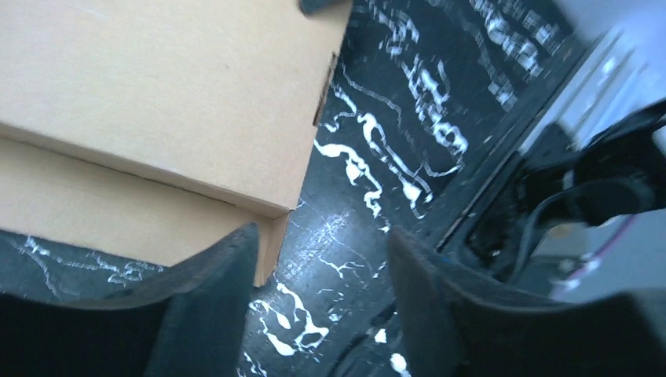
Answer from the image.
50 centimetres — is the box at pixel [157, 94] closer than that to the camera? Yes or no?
Yes.

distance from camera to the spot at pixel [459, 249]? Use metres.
0.334 metres.

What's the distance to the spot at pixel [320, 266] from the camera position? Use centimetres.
28.7 centimetres.

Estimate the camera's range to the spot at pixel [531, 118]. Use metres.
0.392 metres.

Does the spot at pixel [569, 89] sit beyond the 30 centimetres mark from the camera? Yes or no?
Yes.

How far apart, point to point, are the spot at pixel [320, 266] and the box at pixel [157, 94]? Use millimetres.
176 millimetres.

